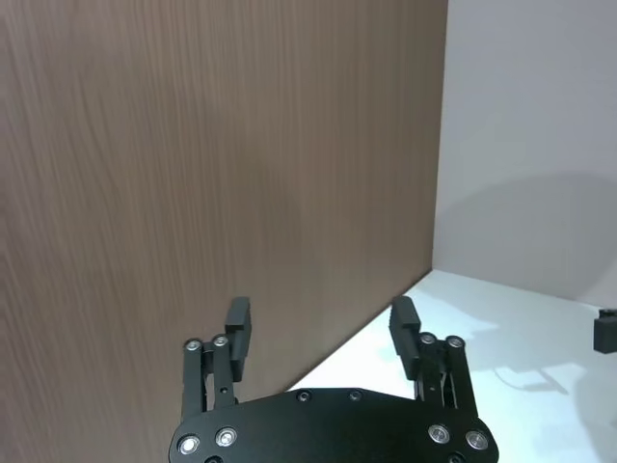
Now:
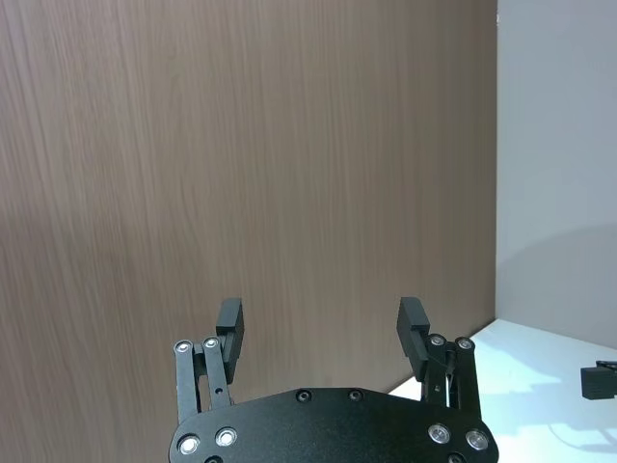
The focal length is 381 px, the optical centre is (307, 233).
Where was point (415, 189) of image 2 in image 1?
[366, 131]
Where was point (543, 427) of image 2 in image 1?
[489, 373]
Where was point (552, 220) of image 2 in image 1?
[493, 169]
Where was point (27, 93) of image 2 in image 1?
out of view
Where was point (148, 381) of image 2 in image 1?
[48, 371]
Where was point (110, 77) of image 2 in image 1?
out of view
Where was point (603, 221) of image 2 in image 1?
[539, 170]
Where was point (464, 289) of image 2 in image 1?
[407, 241]
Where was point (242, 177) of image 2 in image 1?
[168, 98]
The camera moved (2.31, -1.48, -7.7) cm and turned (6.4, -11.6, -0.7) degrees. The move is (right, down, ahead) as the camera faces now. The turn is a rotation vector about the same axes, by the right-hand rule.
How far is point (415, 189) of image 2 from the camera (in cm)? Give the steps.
Same point in image 1: (366, 131)
Lens distortion: small
Corrected for the turn = (366, 131) rotated by (-6.4, 11.6, 0.7) degrees = (447, 173)
Disparity in x = 447 - 415 = 32 px
Pixels from centre = 447 - 307 = 140 px
Depth = (focal length · move right - pixels from centre · move ahead) / disparity = (381 · 2.31 - 140 · (-7.7)) / 32 = (880.11 - (-1078)) / 32 = 1958.11 / 32 = 61.2 cm
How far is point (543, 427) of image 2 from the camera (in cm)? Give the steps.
Same point in image 1: (489, 373)
Lens distortion: small
Corrected for the turn = (489, 373) rotated by (-6.4, 11.6, 0.7) degrees = (607, 450)
Disparity in x = 607 - 543 = 64 px
Pixels from centre = 607 - 307 = 300 px
Depth = (focal length · move right - pixels from centre · move ahead) / disparity = (381 · 2.31 - 300 · (-7.7)) / 64 = (880.11 - (-2310)) / 64 = 3190.11 / 64 = 49.8 cm
